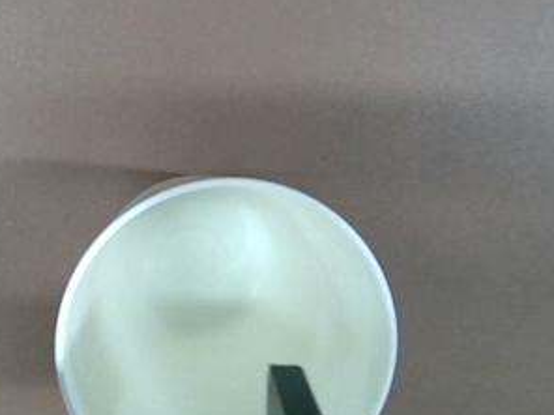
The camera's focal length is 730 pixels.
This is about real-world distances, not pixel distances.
| Euclidean pixel column 60, row 148–pixel column 367, row 107 | 103mm. |
| pixel column 320, row 146 depth (from camera) | 248mm. |
| pixel column 300, row 227 distance from lens | 210mm. |
| camera range to pixel column 111, row 8 | 225mm. |
